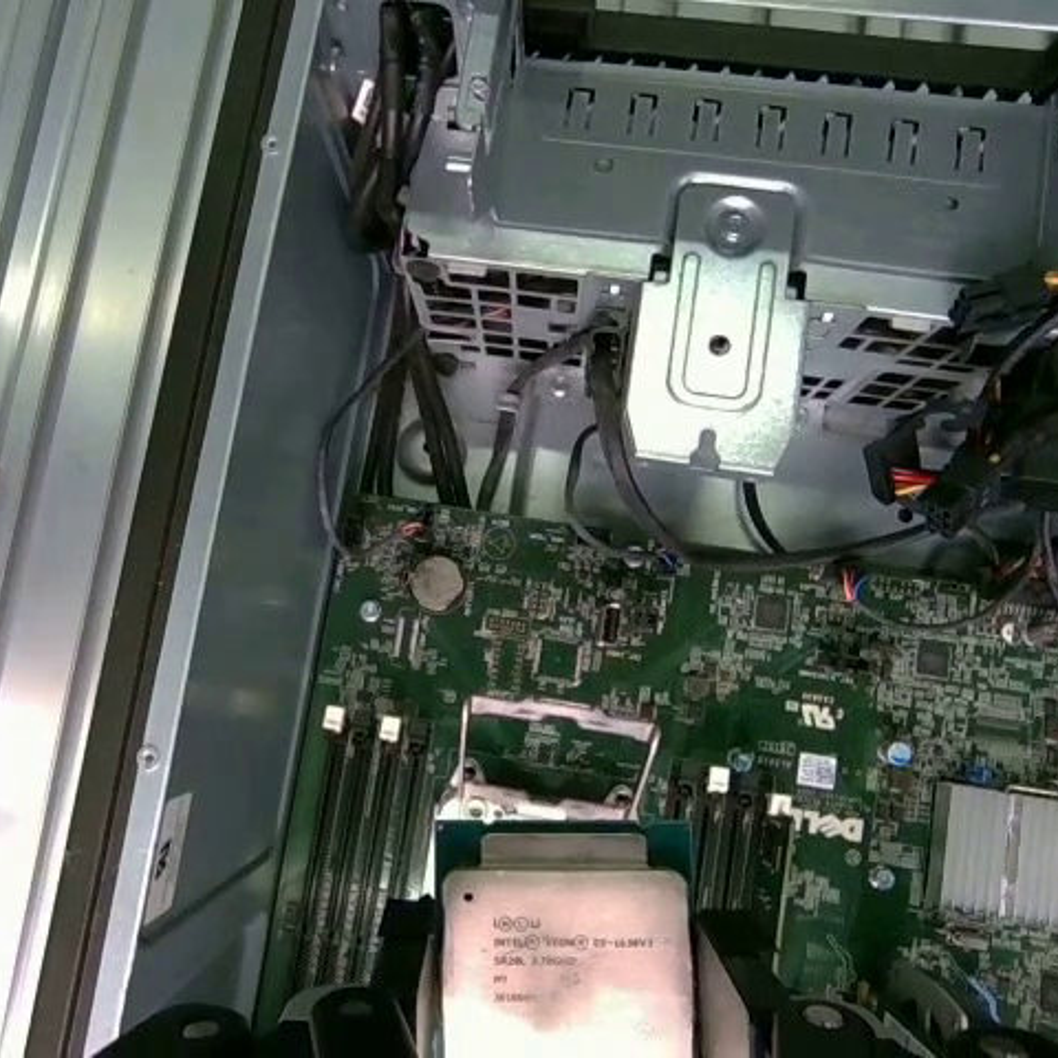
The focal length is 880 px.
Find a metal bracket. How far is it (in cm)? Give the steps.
Location: (721, 325)
Opposite edges: (703, 466), (738, 188)
Apparent span = sqrt((738 - 703)^2 + (466 - 188)^2) = 280 px
Physical span ≈ 8.2 cm
Distance = focal length * physical span / apparent span = 880 * 8.2 / 280 = 25.8 cm
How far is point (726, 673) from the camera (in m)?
0.32
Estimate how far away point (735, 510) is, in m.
0.34
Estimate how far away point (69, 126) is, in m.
0.29
